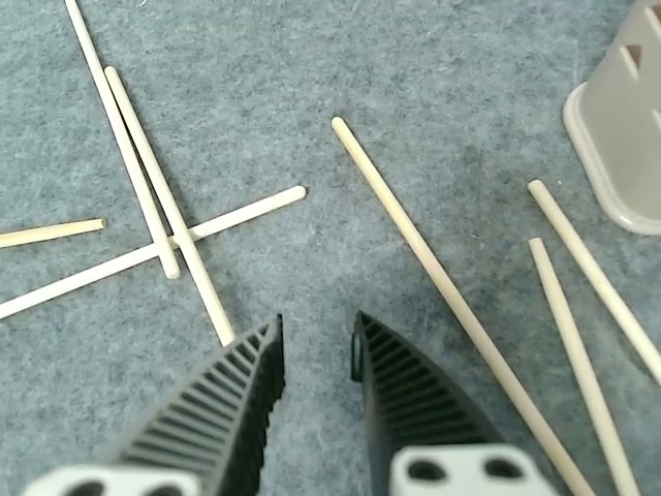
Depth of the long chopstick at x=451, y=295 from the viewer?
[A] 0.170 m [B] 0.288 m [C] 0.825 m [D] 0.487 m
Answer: A
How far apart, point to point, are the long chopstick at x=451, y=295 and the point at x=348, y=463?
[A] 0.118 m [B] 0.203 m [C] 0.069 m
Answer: C
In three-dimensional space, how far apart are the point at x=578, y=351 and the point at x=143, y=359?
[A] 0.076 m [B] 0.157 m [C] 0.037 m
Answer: B
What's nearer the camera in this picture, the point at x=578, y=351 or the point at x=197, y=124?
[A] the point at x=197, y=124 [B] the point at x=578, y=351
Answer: B
